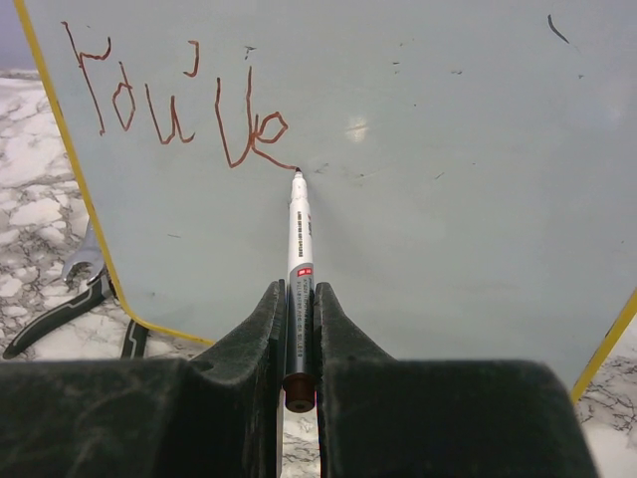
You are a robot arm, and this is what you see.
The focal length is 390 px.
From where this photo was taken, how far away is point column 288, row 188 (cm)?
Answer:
~21.1 centimetres
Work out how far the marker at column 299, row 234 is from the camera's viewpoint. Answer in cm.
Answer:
~16.4 centimetres
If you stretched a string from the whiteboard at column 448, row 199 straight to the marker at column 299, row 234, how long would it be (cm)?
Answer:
~7.6 centimetres
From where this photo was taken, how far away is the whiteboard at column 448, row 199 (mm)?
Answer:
~188 millimetres
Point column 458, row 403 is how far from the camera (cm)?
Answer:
~3.2 centimetres
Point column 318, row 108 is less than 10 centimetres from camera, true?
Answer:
No
